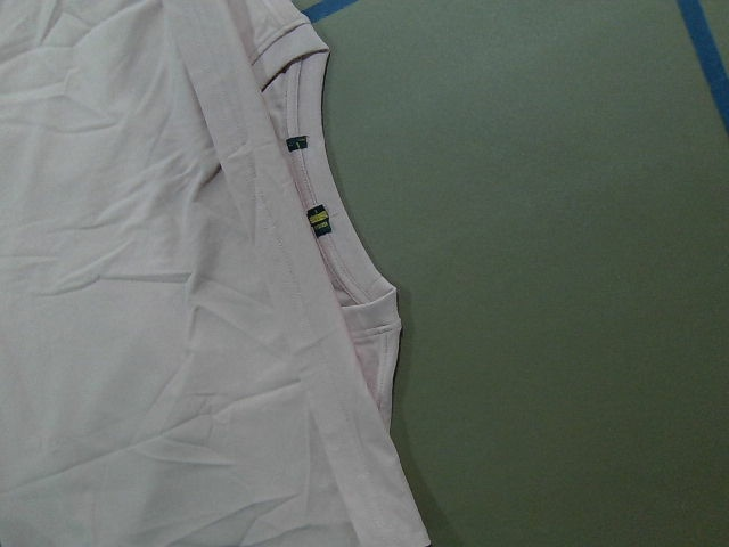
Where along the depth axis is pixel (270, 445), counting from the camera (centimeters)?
34.0 centimeters

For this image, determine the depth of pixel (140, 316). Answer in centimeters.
35.7 centimeters

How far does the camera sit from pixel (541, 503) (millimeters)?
303 millimeters

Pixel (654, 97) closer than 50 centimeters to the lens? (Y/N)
Y

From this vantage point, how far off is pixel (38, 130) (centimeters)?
37.0 centimeters

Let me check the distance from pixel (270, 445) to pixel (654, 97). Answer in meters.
0.304 meters

